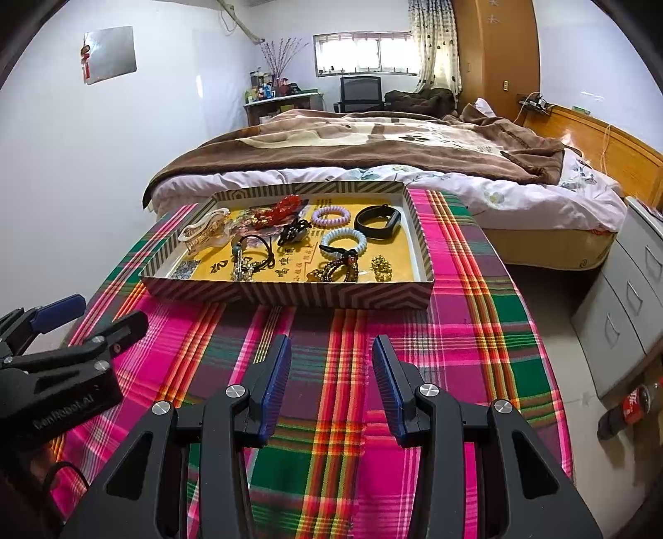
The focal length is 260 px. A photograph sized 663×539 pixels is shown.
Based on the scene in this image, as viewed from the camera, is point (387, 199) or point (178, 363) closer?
point (178, 363)

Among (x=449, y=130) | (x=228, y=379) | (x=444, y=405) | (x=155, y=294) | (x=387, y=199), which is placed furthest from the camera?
(x=449, y=130)

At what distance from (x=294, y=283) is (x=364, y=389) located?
103mm

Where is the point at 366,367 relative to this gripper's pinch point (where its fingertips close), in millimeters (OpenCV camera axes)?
(27, 32, 59)

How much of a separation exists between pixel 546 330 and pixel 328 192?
0.942 metres

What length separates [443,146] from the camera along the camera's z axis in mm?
887

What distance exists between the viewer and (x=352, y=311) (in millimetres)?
231

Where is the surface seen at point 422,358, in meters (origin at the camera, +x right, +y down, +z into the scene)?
(0.074, 0.064, 0.188)

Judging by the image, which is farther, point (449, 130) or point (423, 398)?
point (449, 130)

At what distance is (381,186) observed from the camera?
0.374m

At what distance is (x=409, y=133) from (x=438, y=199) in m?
0.914

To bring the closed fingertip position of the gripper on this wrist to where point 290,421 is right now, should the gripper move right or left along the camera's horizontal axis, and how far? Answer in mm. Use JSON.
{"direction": "left", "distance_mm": 29}

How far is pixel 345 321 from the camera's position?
0.223m

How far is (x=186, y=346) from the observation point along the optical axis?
21.2cm

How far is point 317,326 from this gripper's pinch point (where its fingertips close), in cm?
9.4

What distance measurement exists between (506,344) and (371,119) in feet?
5.441

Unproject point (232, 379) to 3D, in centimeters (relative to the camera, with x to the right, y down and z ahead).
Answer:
(-7.9, 8.2, 18.6)

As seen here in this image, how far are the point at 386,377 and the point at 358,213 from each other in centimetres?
26.7

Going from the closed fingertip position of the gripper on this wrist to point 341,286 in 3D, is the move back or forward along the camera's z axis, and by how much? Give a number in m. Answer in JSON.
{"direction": "forward", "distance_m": 0.082}

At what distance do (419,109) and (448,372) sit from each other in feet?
7.939

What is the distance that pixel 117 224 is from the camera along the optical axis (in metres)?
1.052

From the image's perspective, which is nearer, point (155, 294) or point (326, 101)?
point (155, 294)

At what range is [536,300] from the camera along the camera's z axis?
0.799 meters

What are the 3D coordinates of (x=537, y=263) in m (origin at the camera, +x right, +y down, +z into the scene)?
(0.681, -0.050, 0.632)

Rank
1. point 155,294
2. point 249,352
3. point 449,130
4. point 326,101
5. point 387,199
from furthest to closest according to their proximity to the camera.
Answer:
point 326,101 > point 449,130 > point 387,199 > point 155,294 > point 249,352

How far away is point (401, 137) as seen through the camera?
101.9cm

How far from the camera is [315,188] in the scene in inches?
15.46
